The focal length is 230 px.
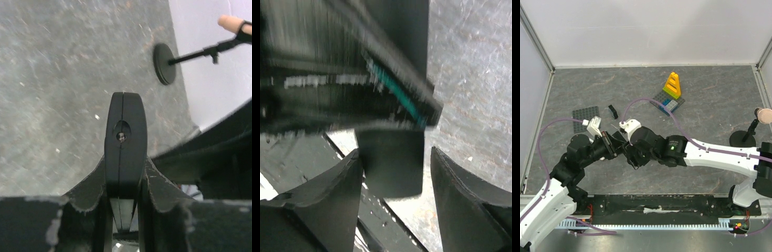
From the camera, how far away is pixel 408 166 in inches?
5.39

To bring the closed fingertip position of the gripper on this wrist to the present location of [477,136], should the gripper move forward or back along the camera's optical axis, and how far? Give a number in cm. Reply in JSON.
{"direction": "forward", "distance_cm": 12.1}

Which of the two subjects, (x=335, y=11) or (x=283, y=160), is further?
(x=283, y=160)

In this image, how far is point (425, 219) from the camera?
0.298 m

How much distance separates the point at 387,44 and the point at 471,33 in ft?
0.709

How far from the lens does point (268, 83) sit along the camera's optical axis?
8.2 centimetres

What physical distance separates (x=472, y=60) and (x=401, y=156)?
0.618 ft

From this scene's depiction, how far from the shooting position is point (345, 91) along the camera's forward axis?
0.093 meters

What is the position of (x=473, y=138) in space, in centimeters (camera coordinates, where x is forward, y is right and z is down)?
(27.2, 10.8, 1.5)

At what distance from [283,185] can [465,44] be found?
314 mm

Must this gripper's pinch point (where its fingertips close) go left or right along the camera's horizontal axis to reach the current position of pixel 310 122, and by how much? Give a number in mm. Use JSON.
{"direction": "left", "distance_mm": 39}

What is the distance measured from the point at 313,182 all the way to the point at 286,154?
0.268 meters

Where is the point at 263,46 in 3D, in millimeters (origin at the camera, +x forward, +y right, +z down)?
(81, -42, -28)

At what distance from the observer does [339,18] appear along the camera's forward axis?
73 mm

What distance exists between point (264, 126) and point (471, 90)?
0.235m

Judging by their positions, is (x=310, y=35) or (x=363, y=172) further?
(x=363, y=172)

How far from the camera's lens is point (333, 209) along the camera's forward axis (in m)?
0.077

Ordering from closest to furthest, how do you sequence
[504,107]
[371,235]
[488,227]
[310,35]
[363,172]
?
[488,227], [310,35], [363,172], [504,107], [371,235]

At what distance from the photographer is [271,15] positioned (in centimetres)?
7.5

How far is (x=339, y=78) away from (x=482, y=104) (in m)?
0.223

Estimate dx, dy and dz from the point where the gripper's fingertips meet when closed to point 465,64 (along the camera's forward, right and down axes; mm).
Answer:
(116, 87, -91)

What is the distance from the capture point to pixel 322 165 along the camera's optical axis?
32.2 cm

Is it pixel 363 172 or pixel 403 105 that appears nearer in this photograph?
pixel 403 105

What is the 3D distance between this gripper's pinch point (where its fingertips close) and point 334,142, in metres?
0.185

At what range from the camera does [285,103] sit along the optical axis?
9.6cm

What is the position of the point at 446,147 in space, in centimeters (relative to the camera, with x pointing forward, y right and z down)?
(28.1, 7.7, 2.7)

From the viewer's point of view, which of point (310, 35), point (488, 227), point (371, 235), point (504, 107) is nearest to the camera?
point (488, 227)
